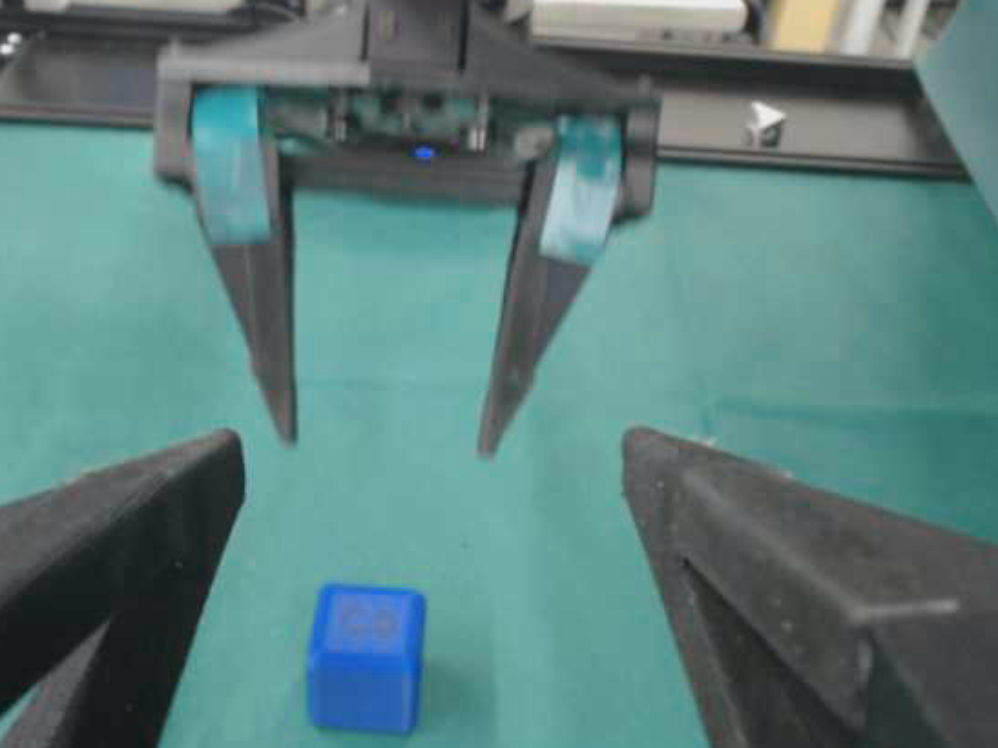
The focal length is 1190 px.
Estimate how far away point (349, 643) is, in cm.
40.3
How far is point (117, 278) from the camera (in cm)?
61.8
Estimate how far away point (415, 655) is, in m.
0.41
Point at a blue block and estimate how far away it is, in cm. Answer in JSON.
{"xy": [363, 663], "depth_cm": 40.1}
